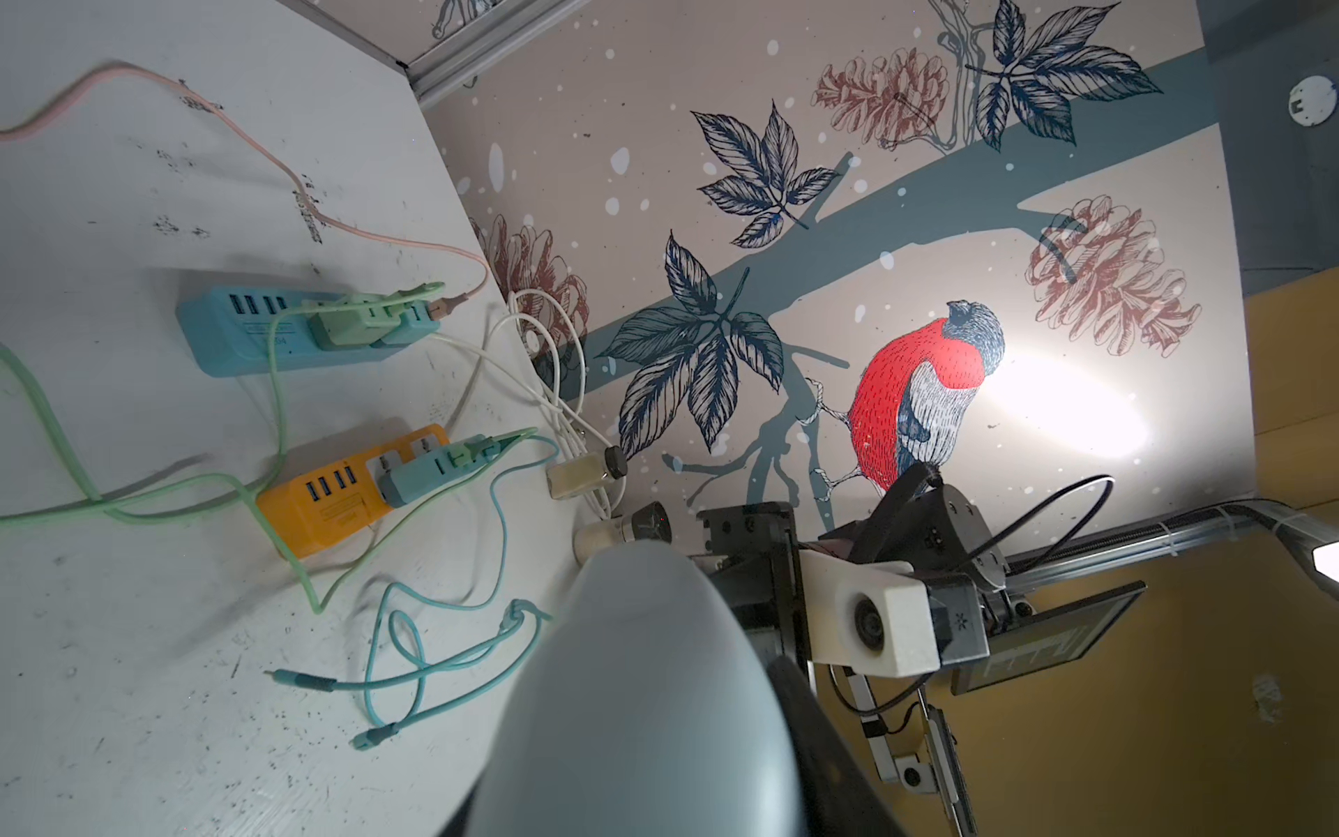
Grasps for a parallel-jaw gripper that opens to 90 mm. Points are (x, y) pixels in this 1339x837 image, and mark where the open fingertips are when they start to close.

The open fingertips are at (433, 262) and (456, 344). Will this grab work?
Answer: No

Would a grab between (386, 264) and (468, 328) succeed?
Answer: Yes

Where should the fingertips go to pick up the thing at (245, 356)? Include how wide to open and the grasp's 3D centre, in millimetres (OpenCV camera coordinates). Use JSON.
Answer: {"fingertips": [[343, 268], [399, 361]], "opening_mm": 74, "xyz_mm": [-230, -68, 367]}

